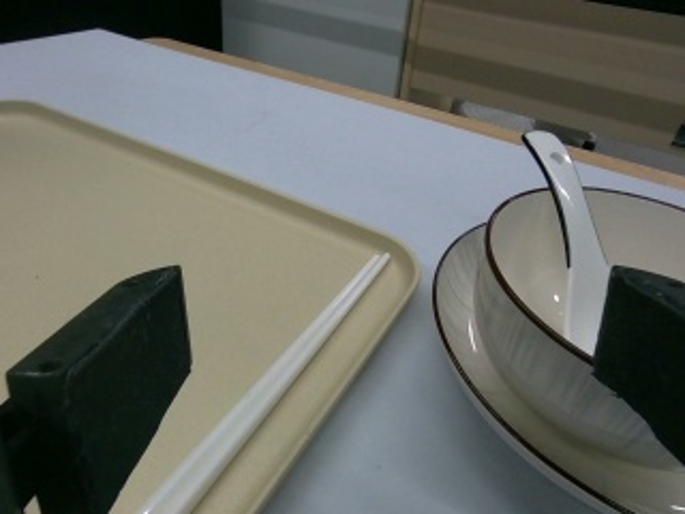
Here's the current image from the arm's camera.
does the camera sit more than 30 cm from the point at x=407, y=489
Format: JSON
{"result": false}

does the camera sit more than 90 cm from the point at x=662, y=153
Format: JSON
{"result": true}

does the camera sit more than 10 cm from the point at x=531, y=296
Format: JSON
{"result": true}

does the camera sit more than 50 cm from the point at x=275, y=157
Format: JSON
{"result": false}

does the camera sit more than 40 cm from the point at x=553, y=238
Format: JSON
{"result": false}

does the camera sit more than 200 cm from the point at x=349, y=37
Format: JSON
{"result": false}

